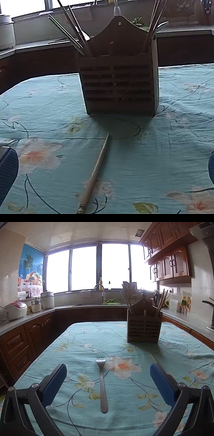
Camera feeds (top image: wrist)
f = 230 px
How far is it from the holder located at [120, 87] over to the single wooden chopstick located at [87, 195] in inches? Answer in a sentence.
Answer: I get 8.4 inches.
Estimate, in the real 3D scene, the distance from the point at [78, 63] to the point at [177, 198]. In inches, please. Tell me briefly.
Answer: About 11.3 inches, straight-line.
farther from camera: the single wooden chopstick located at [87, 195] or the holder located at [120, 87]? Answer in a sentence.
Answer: The holder is farther.
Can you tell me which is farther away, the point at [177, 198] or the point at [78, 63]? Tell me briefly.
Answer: Farther: the point at [78, 63]
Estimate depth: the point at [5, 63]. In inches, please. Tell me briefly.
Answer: Roughly 56.2 inches.
